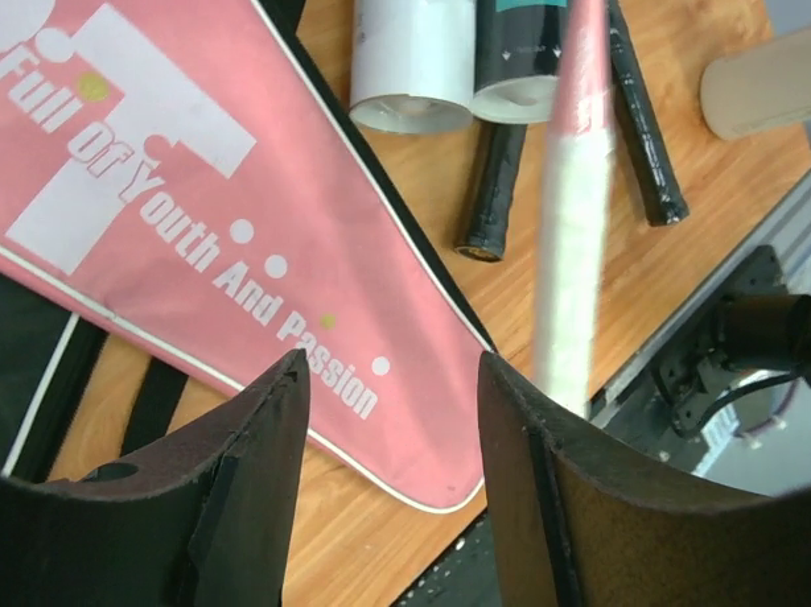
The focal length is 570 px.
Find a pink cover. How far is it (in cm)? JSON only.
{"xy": [78, 115], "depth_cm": 23.4}
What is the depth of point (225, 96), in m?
0.265
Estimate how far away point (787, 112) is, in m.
0.444
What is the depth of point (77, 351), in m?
0.244
